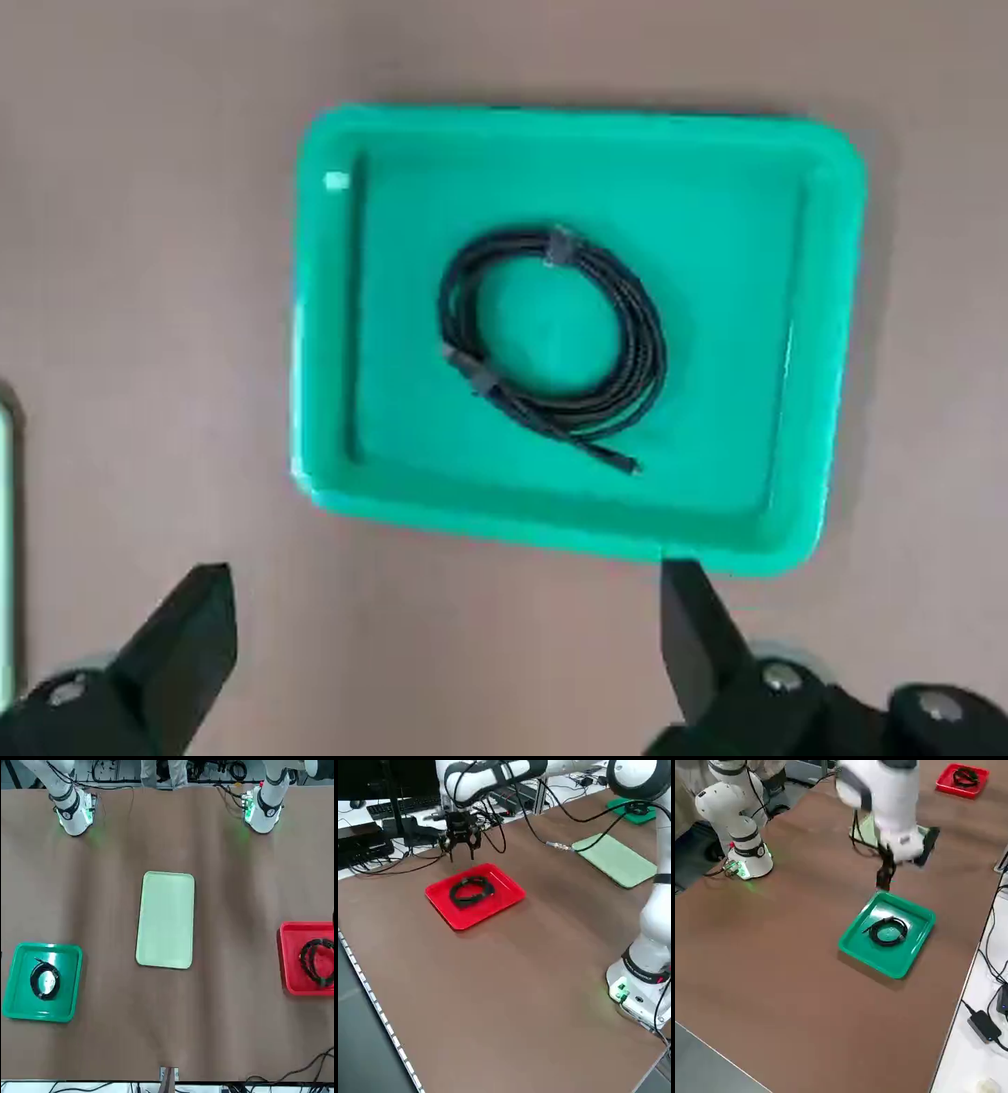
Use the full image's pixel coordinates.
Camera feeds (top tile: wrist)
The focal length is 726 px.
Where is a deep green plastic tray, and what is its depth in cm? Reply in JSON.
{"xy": [736, 476], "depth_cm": 44.7}
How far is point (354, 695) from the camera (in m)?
0.53
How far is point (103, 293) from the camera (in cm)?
53.5
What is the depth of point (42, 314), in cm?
54.9
